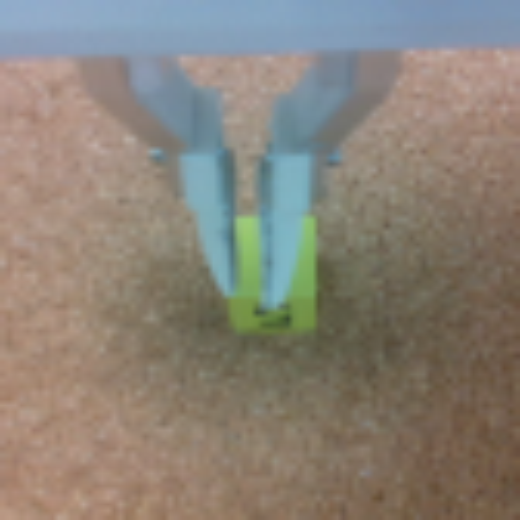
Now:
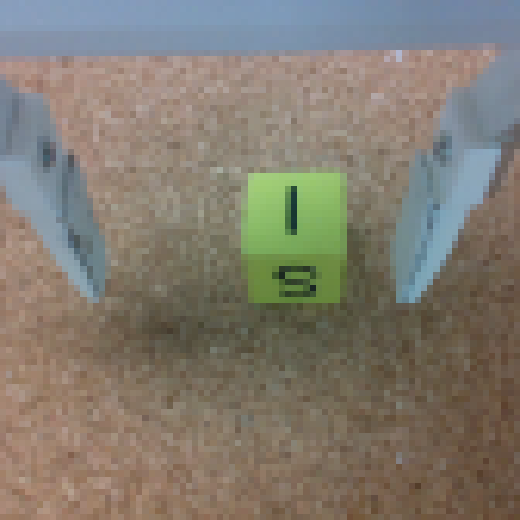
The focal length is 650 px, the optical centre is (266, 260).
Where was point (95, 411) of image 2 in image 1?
[100, 431]
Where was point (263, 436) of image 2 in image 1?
[246, 453]
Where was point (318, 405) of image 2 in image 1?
[295, 424]
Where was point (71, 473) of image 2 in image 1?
[81, 486]
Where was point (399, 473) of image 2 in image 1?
[363, 485]
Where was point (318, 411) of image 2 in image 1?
[295, 430]
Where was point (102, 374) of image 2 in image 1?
[103, 397]
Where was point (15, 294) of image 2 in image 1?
[22, 322]
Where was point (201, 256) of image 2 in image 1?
[189, 287]
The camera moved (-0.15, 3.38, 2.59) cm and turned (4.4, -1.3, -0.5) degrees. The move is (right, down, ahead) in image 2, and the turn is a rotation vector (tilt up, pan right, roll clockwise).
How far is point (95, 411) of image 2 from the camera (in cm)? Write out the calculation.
Match in image 1: (100, 431)
Lens distortion: small
Corrected for the turn = (100, 431) rotated by (-4.4, 1.3, 0.5) degrees = (110, 483)
Parallax in y = 483 - 411 = 72 px
Pixels from centre = 483 - 260 = 223 px
Depth = (focal length * move down - pixels from centre * move ahead) / parallax = (650 * 3.38 - 223 * 2.59) / 72 = (2197 - 577.57) / 72 = 1619.43 / 72 = 22.5 cm
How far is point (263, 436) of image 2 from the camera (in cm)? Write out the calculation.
Match in image 1: (246, 453)
Lens distortion: small
Corrected for the turn = (246, 453) rotated by (-4.4, 1.3, 0.5) degrees = (258, 508)
Parallax in y = 508 - 436 = 72 px
Pixels from centre = 508 - 260 = 248 px
Depth = (focal length * move down - pixels from centre * move ahead) / parallax = (650 * 3.38 - 248 * 2.59) / 72 = (2197 - 642.32) / 72 = 1554.68 / 72 = 21.6 cm
